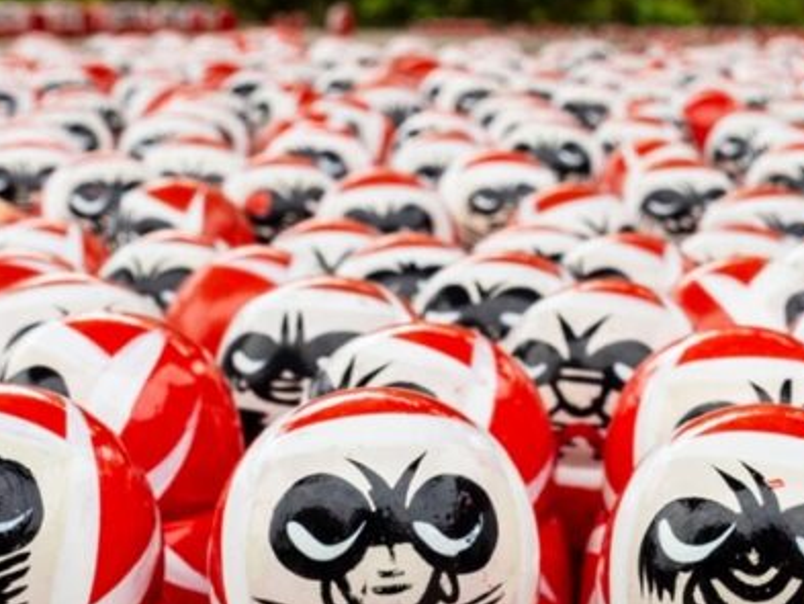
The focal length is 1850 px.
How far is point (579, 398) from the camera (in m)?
0.299
